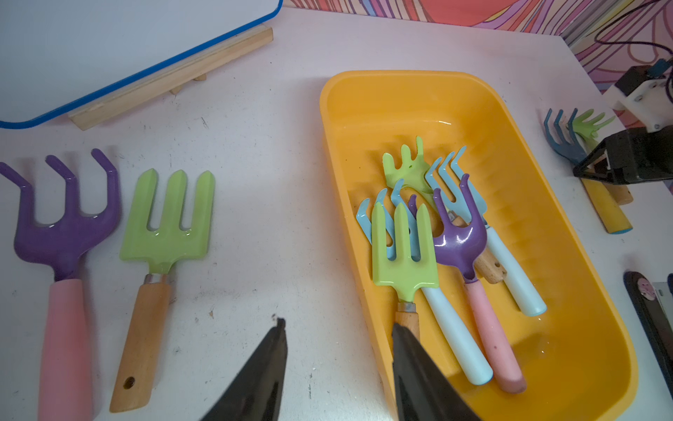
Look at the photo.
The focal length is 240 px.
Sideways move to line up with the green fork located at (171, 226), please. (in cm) left by 15.8 cm
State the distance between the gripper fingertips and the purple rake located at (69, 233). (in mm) roughly 257 mm
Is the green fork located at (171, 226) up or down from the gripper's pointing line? down
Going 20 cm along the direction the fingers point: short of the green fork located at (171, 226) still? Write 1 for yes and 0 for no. 0
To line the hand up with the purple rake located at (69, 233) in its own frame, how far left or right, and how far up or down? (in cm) left by 23.1 cm, down by 2.2 cm
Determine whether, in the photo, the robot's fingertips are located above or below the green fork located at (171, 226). below
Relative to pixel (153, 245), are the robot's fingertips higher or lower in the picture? lower
